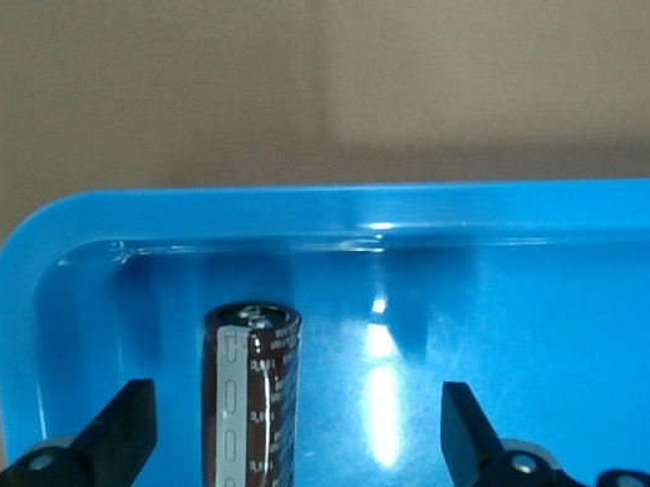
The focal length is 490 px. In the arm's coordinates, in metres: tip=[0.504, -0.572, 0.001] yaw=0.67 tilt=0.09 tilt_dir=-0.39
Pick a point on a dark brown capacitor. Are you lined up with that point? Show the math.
Dark brown capacitor: at (252, 411)
Where the gripper would land: (298, 410)
Gap right in the image ≈ -0.013 m
Gap up in the image ≈ 0.011 m
Image right, in the arm's axes = (cos(yaw), sin(yaw)) = (cos(0.67), sin(0.67)) = (0.784, 0.621)
Image up, in the arm's axes = (-sin(yaw), cos(yaw)) = (-0.621, 0.784)
Move = gap right · image right + gap up · image up = -0.013 · (0.784, 0.621) + 0.011 · (-0.621, 0.784) = (-0.017, 0.001) m
Target = tip + move = (0.504, -0.572) + (-0.017, 0.001) = (0.487, -0.571) m
Distance to move = √((-0.017)² + 0.001²) = 0.017 m
Lined up (within 0.02 m)? 0.017 < 0.02, so yes
